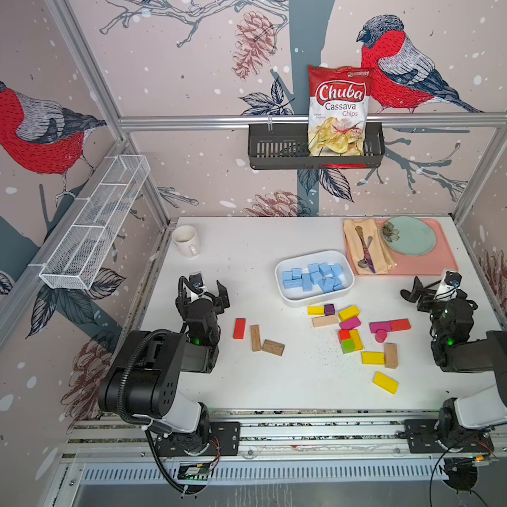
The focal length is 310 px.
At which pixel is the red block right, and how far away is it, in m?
(398, 324), 0.929 m
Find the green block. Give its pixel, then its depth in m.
(348, 344), 0.879 m
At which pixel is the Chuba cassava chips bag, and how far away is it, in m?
(338, 96), 0.841 m
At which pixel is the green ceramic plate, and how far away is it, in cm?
(410, 236), 114.9 cm
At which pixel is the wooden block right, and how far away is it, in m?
(391, 349), 0.866 m
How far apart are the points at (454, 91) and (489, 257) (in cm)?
56.9
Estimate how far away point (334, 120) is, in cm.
86.7
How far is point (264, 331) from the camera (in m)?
0.921
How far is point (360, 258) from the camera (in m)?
1.089
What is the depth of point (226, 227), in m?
1.231
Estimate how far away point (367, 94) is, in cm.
85.2
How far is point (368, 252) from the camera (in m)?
1.109
